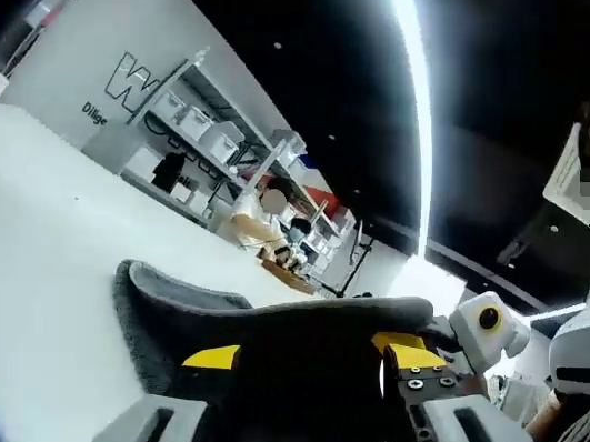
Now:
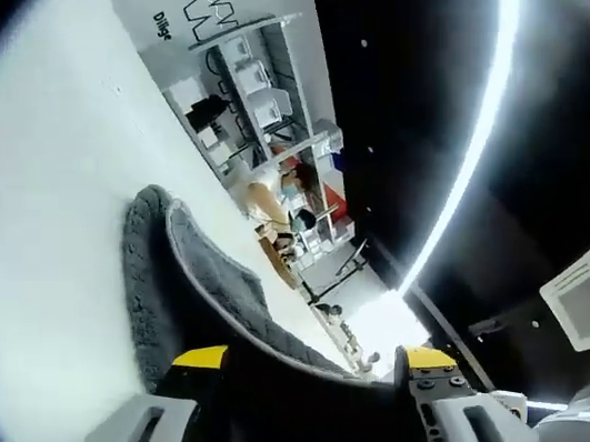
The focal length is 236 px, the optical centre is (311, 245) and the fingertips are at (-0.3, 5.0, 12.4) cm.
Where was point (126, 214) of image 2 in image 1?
[112, 287]
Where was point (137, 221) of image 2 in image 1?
[119, 288]
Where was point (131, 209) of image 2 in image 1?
[114, 281]
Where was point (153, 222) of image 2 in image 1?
[130, 283]
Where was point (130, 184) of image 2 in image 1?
[112, 264]
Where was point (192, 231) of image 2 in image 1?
[163, 279]
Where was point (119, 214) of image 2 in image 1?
[107, 288]
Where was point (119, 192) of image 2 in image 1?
[104, 273]
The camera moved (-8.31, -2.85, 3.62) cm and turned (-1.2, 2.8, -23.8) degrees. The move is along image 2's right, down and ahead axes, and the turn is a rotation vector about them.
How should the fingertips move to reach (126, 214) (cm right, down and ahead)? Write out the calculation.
Match in image 1: (112, 287)
Lens distortion: too large to triangulate
Depth ≈ 14.3 cm
Right of the camera ≈ -14.7 cm
Down from the camera ≈ -2.4 cm
From the fingertips = (right, down, depth) − fingertips = (-14.7, -2.4, 14.3) − (-0.3, 5.0, 12.4) = (-14.4, -7.4, 1.9) cm
Is that point where the fingertips would close? no
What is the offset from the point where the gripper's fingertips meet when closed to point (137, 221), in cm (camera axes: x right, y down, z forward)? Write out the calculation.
Match in image 1: (119, 288)
Lens distortion: too large to triangulate
Depth ≈ 13.6 cm
Right of the camera ≈ -12.7 cm
Down from the camera ≈ -1.7 cm
From the fingertips = (right, down, depth) − fingertips = (-12.7, -1.7, 13.6) − (-0.3, 5.0, 12.4) = (-12.4, -6.7, 1.2) cm
Is that point where the fingertips would close? no
